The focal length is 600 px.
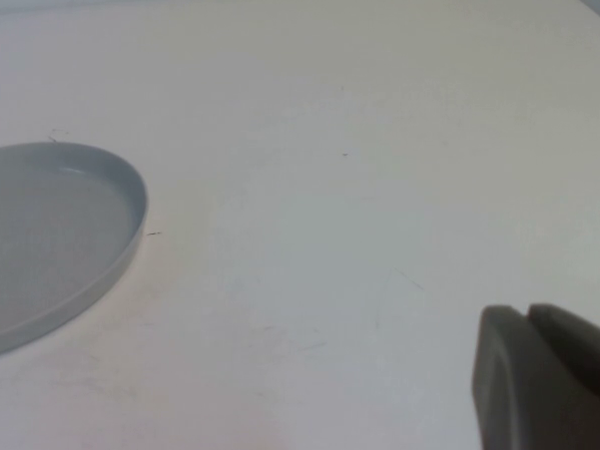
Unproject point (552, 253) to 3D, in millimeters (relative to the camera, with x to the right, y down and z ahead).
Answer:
(142, 16, 343)

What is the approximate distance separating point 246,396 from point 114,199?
18.7 cm

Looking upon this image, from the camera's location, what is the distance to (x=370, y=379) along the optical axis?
279 millimetres

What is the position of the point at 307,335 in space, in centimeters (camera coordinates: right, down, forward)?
(0.4, 5.6, 30.1)

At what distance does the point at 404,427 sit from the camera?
0.846 feet

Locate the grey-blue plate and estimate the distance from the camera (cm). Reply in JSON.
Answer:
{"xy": [47, 238], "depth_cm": 37.1}

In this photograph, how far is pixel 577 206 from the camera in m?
0.38

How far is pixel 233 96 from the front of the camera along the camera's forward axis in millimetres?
529

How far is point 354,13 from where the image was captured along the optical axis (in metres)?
0.69

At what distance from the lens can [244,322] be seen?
31.1 cm

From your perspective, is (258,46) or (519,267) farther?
(258,46)

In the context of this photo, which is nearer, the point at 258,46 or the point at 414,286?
the point at 414,286

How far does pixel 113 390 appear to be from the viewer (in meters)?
0.28

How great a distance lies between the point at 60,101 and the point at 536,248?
16.16 inches

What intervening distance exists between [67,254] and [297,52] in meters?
0.34

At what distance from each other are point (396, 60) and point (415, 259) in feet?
0.95

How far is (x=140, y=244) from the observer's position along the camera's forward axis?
0.37 meters

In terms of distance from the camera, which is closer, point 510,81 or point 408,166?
point 408,166
